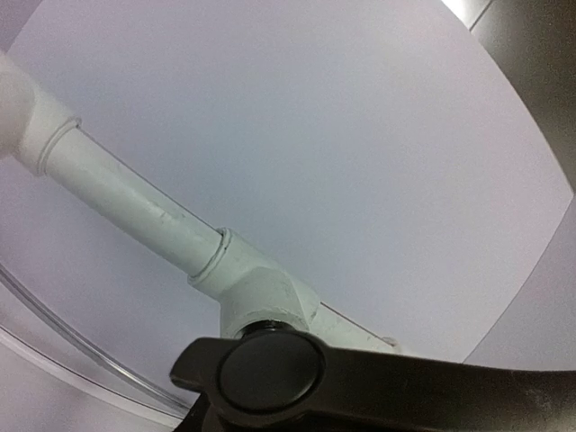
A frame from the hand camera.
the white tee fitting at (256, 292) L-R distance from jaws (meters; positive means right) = -0.012
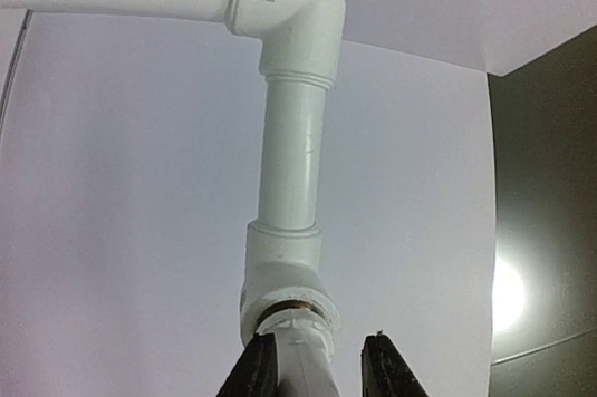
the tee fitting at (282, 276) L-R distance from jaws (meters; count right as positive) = -0.016
